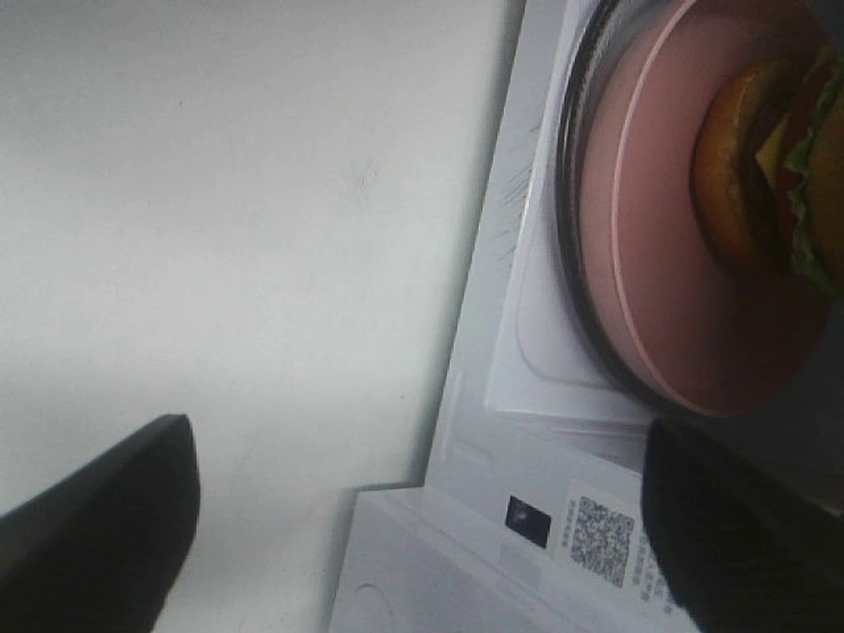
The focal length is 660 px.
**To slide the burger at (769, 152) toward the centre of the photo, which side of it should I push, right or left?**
right

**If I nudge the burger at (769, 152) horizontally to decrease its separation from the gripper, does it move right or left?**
left

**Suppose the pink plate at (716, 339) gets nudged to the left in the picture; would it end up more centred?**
yes

